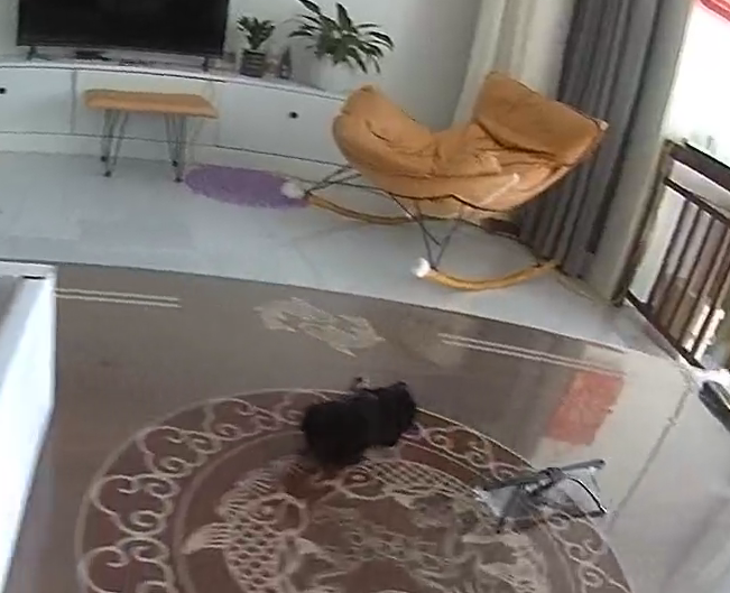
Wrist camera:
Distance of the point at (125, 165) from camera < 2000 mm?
No.

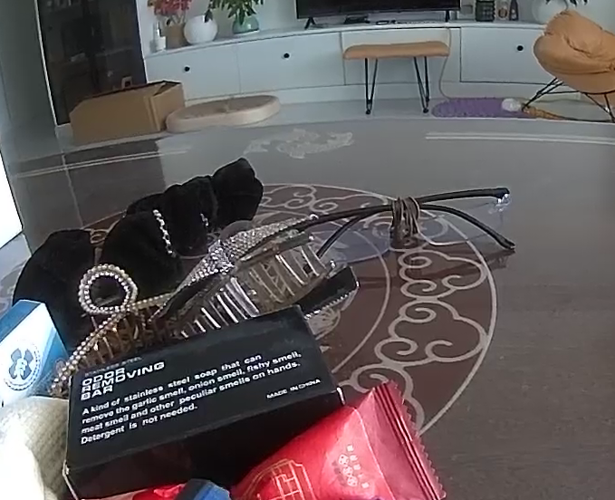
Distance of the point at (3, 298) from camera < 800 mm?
Yes.

